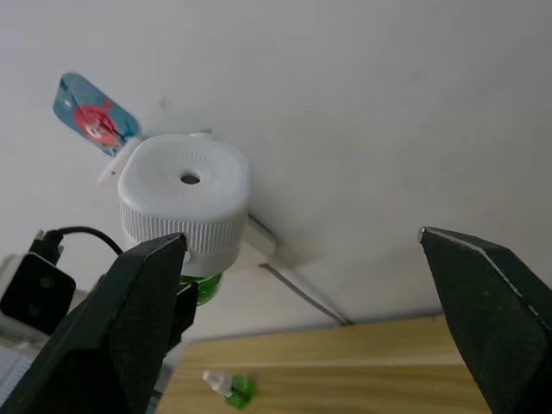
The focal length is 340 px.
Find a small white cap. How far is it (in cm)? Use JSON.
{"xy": [219, 381], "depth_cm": 49.1}
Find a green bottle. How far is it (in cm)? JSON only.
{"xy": [236, 388], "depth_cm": 50.0}
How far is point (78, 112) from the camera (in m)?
0.32
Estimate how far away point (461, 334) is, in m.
0.08
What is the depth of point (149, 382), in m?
0.07
